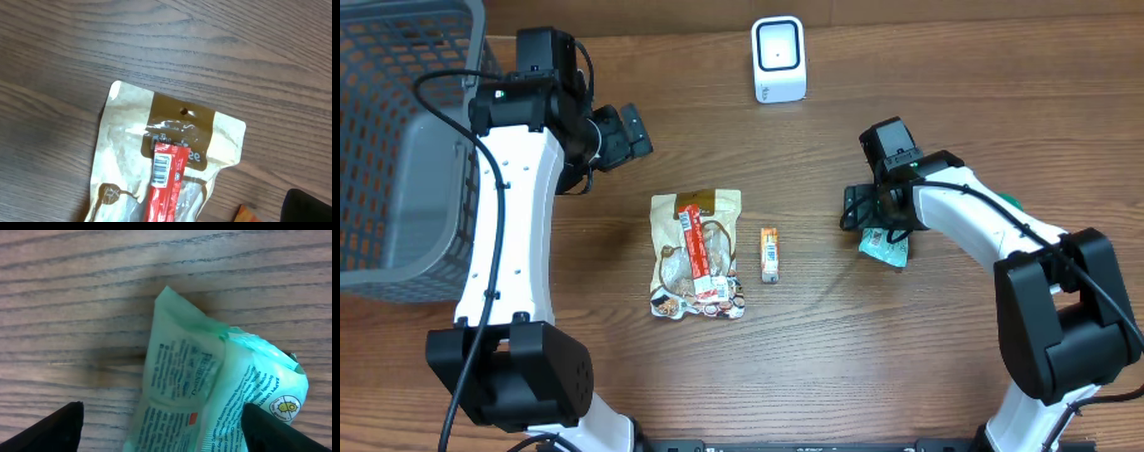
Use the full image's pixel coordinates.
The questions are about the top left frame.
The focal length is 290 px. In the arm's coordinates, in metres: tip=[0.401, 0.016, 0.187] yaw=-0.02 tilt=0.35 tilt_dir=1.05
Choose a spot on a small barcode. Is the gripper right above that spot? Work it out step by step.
Small barcode: at (160, 167)
Where the gripper would land: (92, 109)
Offset right in the picture ≈ 0.060 m
Offset up in the picture ≈ -0.050 m
Picture right, in the arm's axes = (cos(yaw), sin(yaw)) = (cos(-0.02), sin(-0.02)) = (1.000, -0.020)
Picture up, in the arm's axes = (-sin(yaw), cos(yaw)) = (0.020, 1.000)
Move = offset right × picture right + offset up × picture up = 0.060 × (1.000, -0.020) + (-0.050) × (0.020, 1.000) = (0.059, -0.051) m
New position = tip + move = (0.401, 0.016) + (0.059, -0.051) = (0.460, -0.035) m
Length of the move = √(0.059² + (-0.051)²) = 0.078 m
Lined up (within 0.02 m)? 0.078 ≥ 0.02, so no
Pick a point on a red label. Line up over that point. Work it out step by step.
Red label: at (165, 201)
Where the gripper would land: (92, 109)
Offset right in the picture ≈ 0.066 m
Offset up in the picture ≈ -0.085 m
Picture right, in the arm's axes = (cos(yaw), sin(yaw)) = (cos(-0.02), sin(-0.02)) = (1.000, -0.020)
Picture up, in the arm's axes = (-sin(yaw), cos(yaw)) = (0.020, 1.000)
Move = offset right × picture right + offset up × picture up = 0.066 × (1.000, -0.020) + (-0.085) × (0.020, 1.000) = (0.064, -0.086) m
New position = tip + move = (0.401, 0.016) + (0.064, -0.086) = (0.465, -0.070) m
Length of the move = √(0.064² + (-0.086)²) = 0.107 m
Already lined up (within 0.02 m)? 0.107 ≥ 0.02, so no
